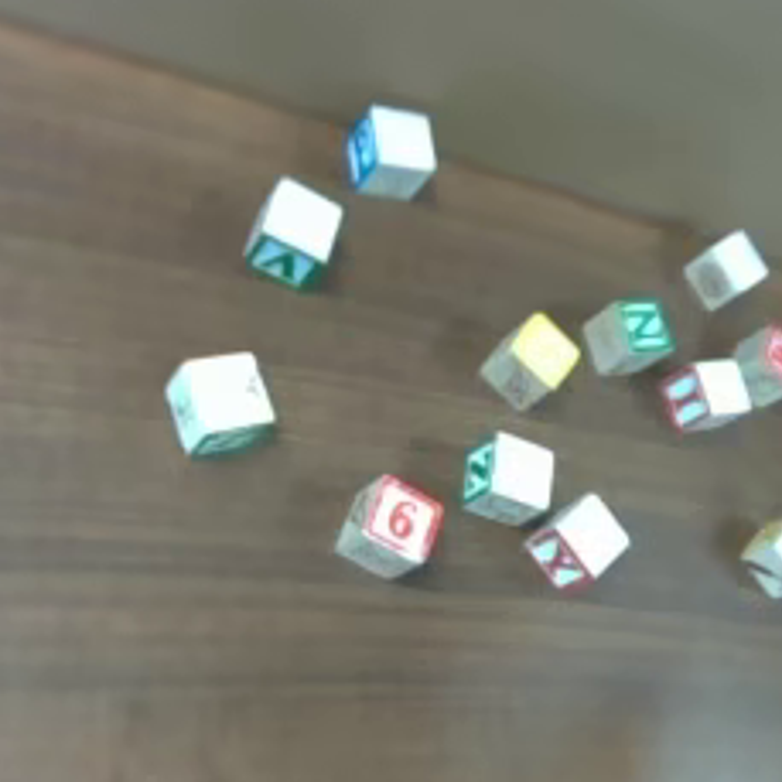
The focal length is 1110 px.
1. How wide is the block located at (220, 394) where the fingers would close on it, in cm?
around 3.6 cm
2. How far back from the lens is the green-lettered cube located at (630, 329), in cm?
around 56.1 cm
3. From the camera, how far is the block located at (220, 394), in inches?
around 17.1 in
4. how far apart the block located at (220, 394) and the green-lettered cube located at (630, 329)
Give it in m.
around 0.220 m
